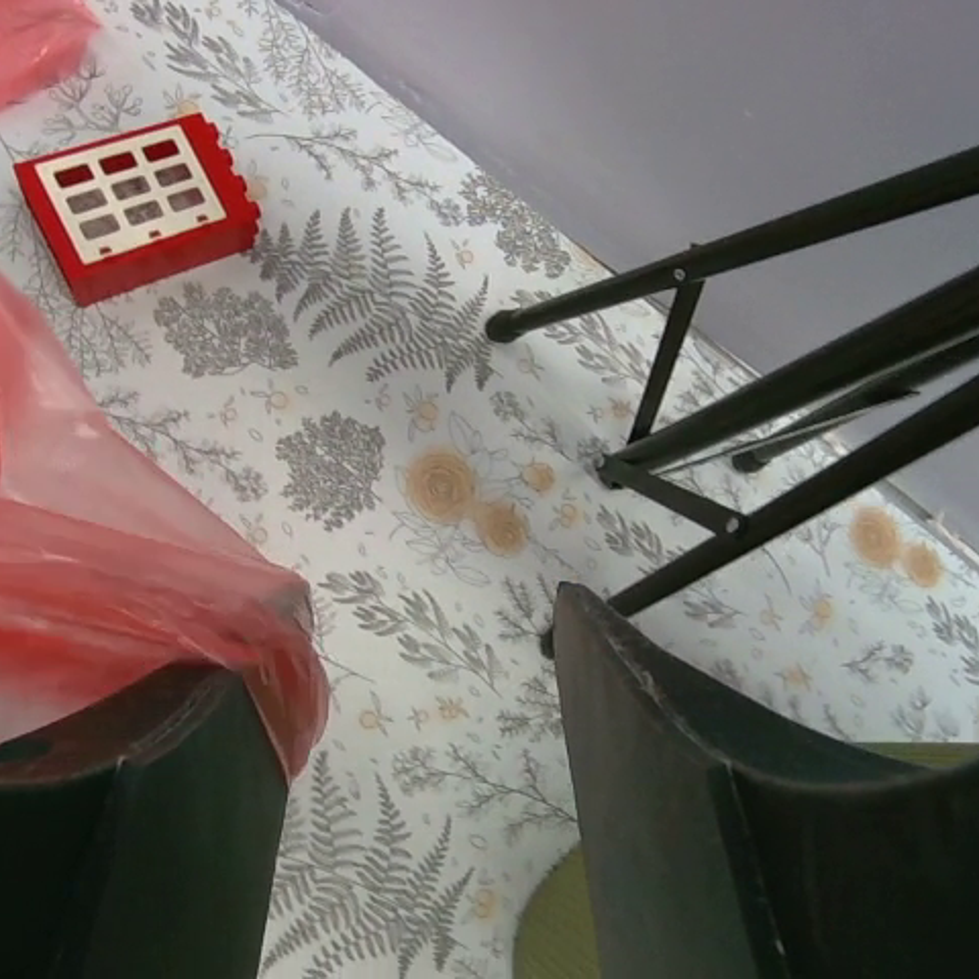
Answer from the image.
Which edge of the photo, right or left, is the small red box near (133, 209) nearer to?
left
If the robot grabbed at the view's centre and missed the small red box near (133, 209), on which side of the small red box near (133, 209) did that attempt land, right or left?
right
